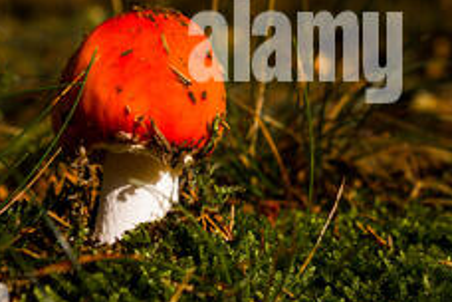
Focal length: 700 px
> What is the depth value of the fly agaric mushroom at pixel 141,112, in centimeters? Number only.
25.3
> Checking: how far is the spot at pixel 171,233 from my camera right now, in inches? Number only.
10.8
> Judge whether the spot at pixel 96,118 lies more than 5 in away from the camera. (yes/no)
Yes.
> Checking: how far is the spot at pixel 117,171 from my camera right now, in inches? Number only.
10.9
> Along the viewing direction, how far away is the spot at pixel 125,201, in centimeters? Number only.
27.7
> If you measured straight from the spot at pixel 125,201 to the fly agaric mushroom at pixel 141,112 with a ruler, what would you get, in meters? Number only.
0.045
